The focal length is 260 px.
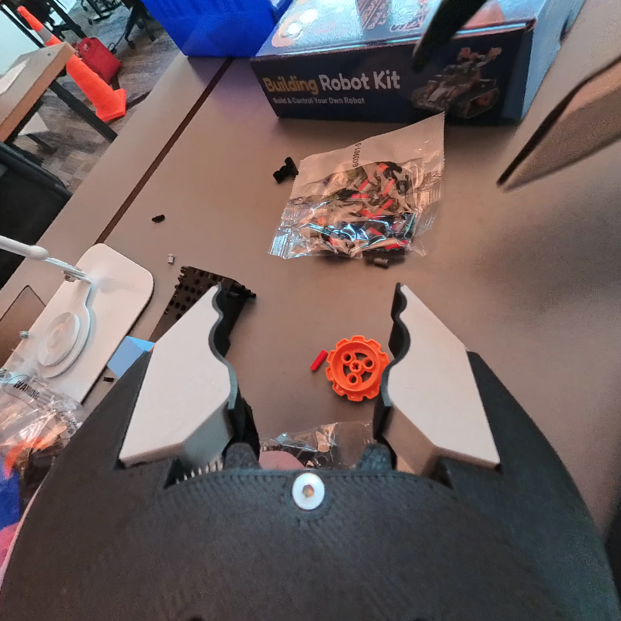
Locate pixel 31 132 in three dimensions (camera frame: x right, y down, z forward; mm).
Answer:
(-2781, -1775, 2597)

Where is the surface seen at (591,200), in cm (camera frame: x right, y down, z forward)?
(16.7, -6.6, 15.5)

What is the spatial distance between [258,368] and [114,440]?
0.454 feet

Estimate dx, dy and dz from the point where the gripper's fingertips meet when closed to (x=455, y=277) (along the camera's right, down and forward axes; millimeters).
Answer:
(94, -6, 17)

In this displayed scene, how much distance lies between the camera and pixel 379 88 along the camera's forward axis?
0.686ft

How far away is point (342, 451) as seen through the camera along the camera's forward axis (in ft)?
0.51

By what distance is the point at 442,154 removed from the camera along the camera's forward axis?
0.19 m

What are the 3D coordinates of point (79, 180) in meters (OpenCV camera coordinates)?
(-2.034, -1.140, 2.293)

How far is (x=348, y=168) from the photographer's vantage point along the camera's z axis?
0.721 ft

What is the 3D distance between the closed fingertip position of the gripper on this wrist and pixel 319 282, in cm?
5.4

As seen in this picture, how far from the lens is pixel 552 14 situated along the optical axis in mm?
158

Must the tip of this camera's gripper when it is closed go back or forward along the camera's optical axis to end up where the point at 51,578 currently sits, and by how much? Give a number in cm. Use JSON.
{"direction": "back", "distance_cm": 10.9}

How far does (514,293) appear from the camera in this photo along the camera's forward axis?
0.504 feet

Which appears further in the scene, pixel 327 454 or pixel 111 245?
pixel 111 245

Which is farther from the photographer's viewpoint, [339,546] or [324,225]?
[324,225]

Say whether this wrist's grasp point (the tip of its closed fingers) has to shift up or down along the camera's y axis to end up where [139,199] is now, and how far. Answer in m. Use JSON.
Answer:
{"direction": "up", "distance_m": 0.133}

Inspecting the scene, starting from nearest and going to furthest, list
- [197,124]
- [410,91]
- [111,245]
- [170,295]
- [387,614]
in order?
[387,614] → [410,91] → [170,295] → [111,245] → [197,124]

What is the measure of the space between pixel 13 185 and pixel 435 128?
141.9cm

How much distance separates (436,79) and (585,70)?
10.5 cm

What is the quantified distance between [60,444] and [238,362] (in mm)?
154

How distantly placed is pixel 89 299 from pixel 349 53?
0.36m

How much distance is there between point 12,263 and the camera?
990 mm

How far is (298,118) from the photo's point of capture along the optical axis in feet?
0.93

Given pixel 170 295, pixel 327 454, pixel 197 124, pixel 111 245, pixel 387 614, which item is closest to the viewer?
pixel 387 614

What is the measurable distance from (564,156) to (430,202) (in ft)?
0.37

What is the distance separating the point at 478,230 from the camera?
0.17 m

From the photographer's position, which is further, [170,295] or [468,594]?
[170,295]
